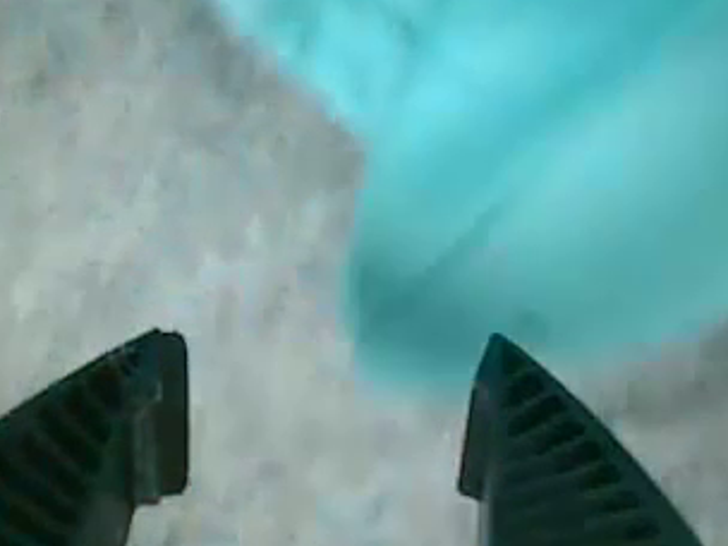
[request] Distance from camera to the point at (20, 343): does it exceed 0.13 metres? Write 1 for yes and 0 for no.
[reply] 1
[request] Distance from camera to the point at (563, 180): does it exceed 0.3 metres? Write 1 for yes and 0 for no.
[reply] 0
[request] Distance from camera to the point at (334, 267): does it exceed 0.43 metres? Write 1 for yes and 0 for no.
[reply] 0
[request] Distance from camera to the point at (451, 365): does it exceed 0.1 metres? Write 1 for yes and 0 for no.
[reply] 1
